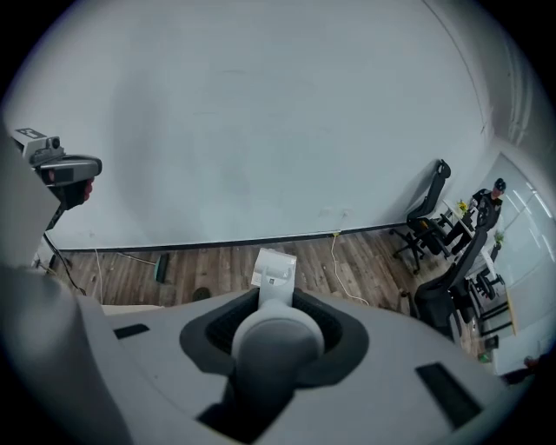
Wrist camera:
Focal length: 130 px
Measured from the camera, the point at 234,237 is 106.1 centimetres away.
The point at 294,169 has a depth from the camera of 70.9 centimetres.
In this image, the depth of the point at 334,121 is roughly 52.2 centimetres.
